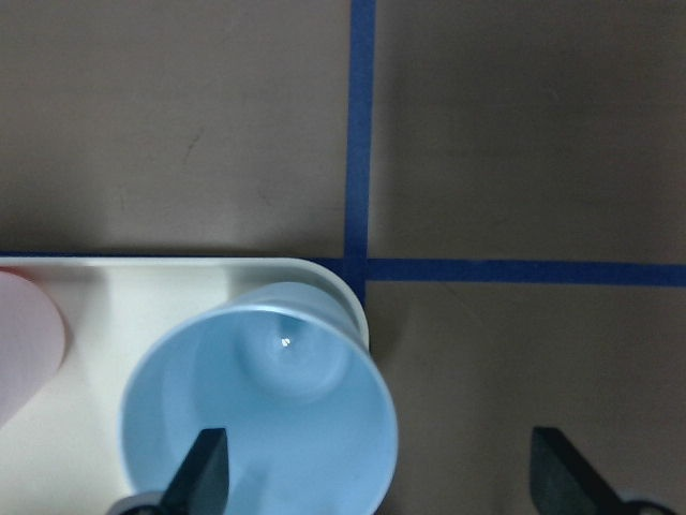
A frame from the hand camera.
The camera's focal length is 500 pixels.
Q1. Determine whether the point at column 24, row 320 or the point at column 541, row 398 is closer to the camera. Use a full sentence.
A1. Comparing how far the point at column 24, row 320 and the point at column 541, row 398 are from the camera, the nearer is the point at column 24, row 320.

Q2. i need the depth for the point at column 587, row 340
Use a full sentence.
A2. Along the camera's viewing axis, the point at column 587, row 340 is 219 mm out.

Q3. Compute the depth of the point at column 653, row 20 in camera coordinates. Use a full sentence.
A3. Seen from the camera, the point at column 653, row 20 lies at a depth of 199 mm.

Q4. Compute the depth of the point at column 448, row 290 in camera coordinates. Use a full sentence.
A4. In camera coordinates, the point at column 448, row 290 has a depth of 216 mm.

Q5. Report the depth value at the point at column 175, row 243. Use a full sentence.
A5. Looking through the camera, the point at column 175, row 243 is about 213 mm away.

Q6. Q: distance between the point at column 448, row 290 and the point at column 541, row 398? Use a full sentence.
A6. The distance from the point at column 448, row 290 to the point at column 541, row 398 is 66 mm.

Q7. Estimate, in the real 3D scene, the distance from the point at column 587, row 340 to the point at column 653, row 20. Use a full sentence.
A7. As the crow flies, the point at column 587, row 340 to the point at column 653, row 20 is 135 mm.

